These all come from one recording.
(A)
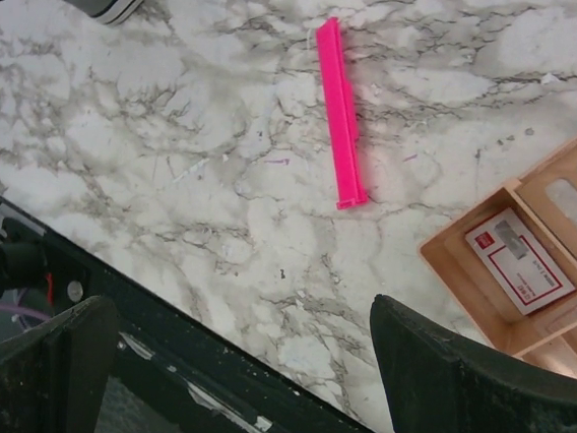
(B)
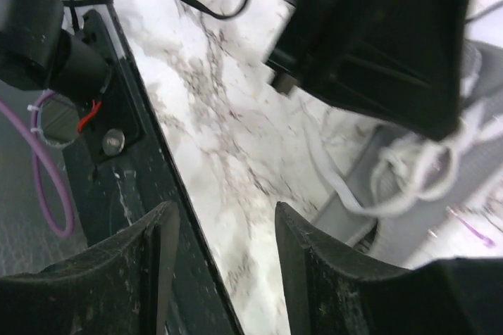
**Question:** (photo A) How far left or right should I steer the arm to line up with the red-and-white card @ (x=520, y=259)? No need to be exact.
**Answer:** Right by 0.19 m.

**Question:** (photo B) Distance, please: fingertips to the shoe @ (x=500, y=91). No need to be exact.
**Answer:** 0.17 m.

